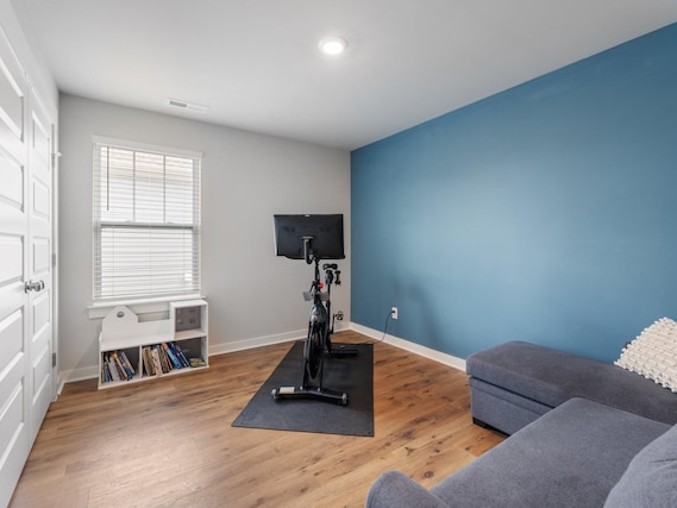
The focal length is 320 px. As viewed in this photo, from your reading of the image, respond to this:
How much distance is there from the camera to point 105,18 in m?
1.86

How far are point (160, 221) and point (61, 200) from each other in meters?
0.78

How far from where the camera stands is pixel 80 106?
9.22 ft

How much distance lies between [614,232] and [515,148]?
1.00m

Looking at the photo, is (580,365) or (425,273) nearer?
(580,365)

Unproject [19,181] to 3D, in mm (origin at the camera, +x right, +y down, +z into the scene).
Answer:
(-1625, -370, 1596)

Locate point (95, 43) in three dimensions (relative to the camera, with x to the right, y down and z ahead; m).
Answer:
(-1.60, -1.39, 2.08)

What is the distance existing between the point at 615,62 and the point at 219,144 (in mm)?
3445

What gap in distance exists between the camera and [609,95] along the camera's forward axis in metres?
2.23

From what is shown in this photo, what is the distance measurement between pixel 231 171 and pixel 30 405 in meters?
2.60

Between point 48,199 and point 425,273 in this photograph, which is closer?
point 48,199

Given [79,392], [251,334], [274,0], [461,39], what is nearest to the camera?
[274,0]

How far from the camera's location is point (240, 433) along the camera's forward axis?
2.07 metres

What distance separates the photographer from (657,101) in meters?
2.05

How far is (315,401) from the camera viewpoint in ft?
8.13

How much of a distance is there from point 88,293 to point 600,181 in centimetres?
424

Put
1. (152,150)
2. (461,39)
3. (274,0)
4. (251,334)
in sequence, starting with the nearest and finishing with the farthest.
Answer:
1. (274,0)
2. (461,39)
3. (152,150)
4. (251,334)

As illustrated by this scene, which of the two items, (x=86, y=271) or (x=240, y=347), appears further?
(x=240, y=347)

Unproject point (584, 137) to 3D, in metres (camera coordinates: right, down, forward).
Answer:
(1.78, -0.84, 2.35)

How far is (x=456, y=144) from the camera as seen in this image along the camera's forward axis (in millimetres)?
3210

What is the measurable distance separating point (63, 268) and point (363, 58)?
10.00ft

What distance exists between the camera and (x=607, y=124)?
225 centimetres

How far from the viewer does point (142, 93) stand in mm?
2762
